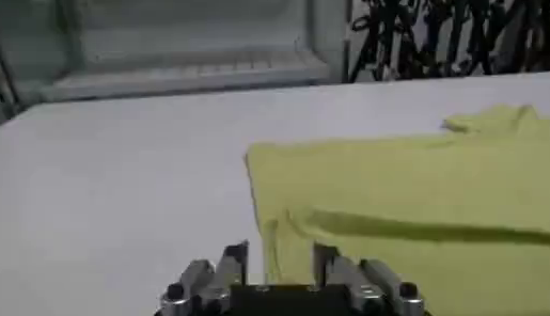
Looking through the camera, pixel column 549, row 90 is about 65.1 centimetres away.
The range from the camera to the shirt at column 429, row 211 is 34.0 centimetres.
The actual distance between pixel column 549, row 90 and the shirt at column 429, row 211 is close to 49.3 centimetres.
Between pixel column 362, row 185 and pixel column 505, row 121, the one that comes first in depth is pixel column 362, row 185.
